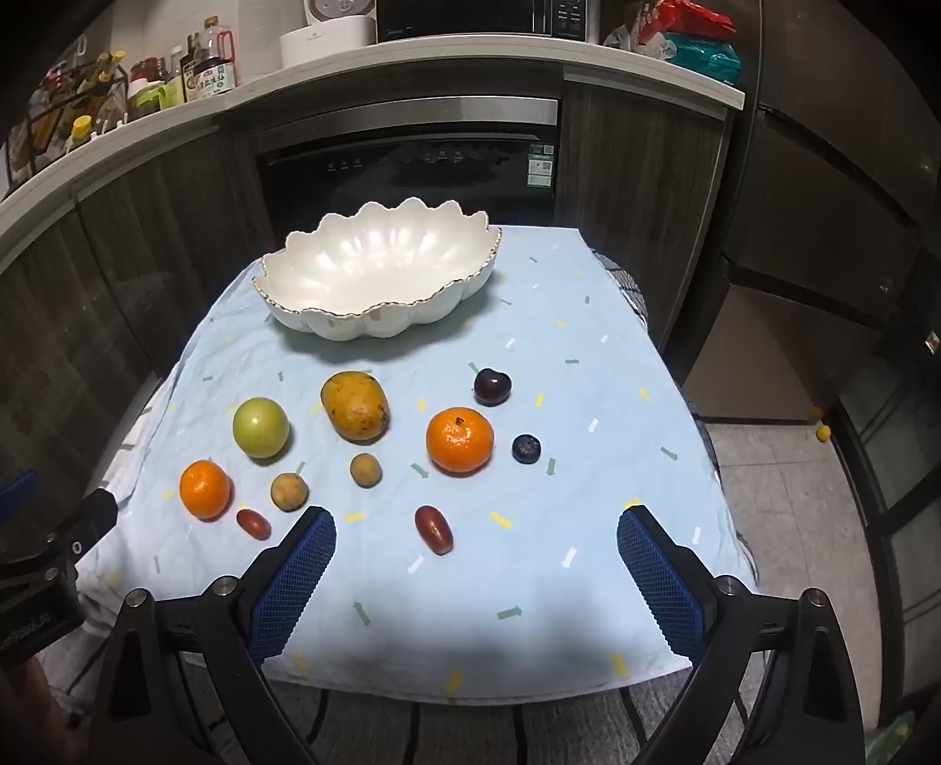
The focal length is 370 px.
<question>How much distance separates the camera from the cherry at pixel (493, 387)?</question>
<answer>28.5 cm</answer>
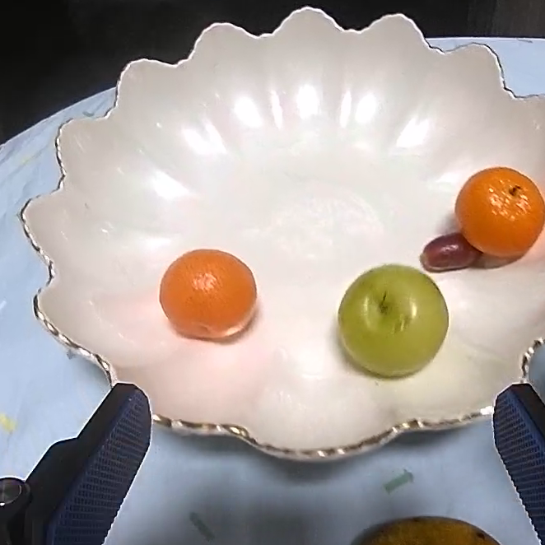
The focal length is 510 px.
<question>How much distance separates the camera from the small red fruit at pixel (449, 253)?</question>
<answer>25.6 cm</answer>
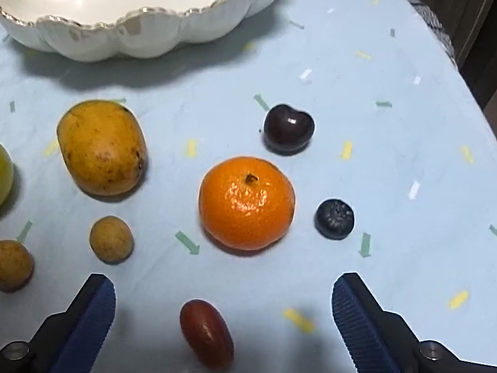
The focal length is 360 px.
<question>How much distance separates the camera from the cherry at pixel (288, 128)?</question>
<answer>20.2 cm</answer>
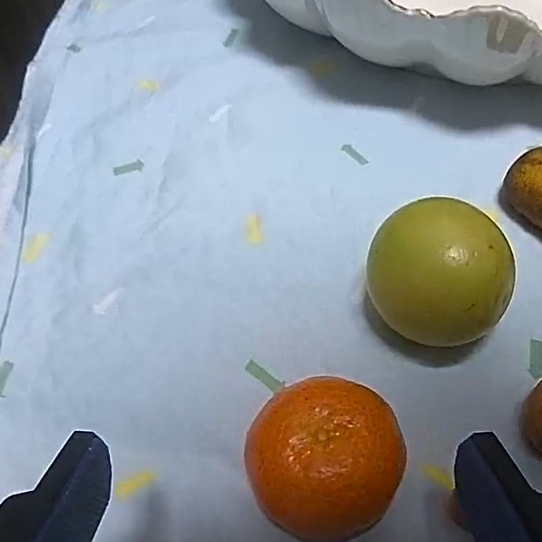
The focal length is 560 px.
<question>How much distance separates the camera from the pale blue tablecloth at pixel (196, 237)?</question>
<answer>22.1 cm</answer>
